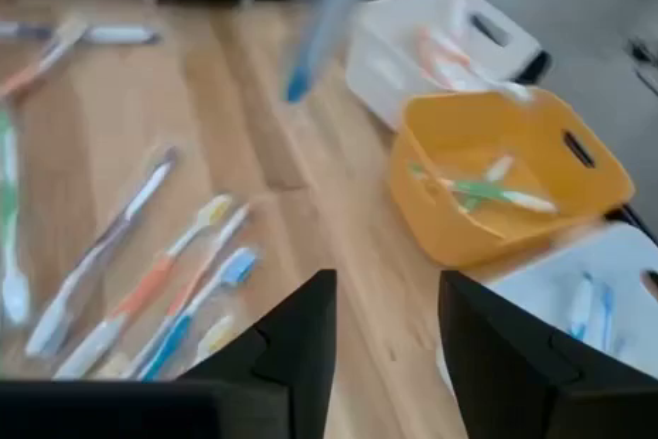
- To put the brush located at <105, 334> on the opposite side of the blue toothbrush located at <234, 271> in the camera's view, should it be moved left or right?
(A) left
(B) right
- B
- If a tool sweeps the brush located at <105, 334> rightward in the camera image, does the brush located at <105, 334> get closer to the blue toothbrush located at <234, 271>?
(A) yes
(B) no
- A
